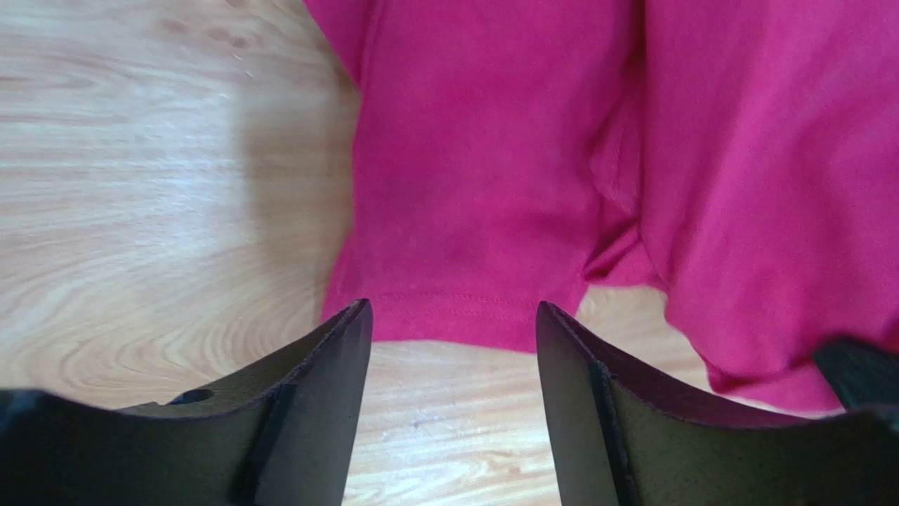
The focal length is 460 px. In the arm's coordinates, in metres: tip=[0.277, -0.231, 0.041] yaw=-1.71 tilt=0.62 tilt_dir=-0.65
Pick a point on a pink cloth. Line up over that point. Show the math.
Pink cloth: at (609, 141)
Spot straight below the gripper: (429, 282)
Error right in the picture ≈ 0.067 m
Error up in the picture ≈ 0.052 m
Picture right, in the arm's axes = (cos(yaw), sin(yaw)) = (cos(-1.71), sin(-1.71)) = (-0.139, -0.990)
Picture up, in the arm's axes = (-sin(yaw), cos(yaw)) = (0.990, -0.139)
Move = error right × picture right + error up × picture up = 0.067 × (-0.139, -0.990) + 0.052 × (0.990, -0.139) = (0.042, -0.074) m
New position = tip + move = (0.277, -0.231) + (0.042, -0.074) = (0.319, -0.305) m
Length of the move = √(0.042² + (-0.074)²) = 0.085 m
Lined up already (within 0.02 m)? 0.085 ≥ 0.02, so no
